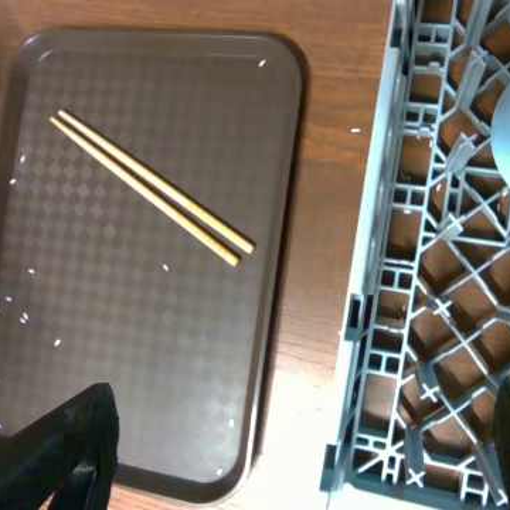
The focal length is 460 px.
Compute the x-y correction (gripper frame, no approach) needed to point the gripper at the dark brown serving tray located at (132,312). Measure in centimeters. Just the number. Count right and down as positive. (-16.3, 15.3)
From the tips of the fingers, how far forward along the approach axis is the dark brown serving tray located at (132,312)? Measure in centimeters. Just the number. 28.6
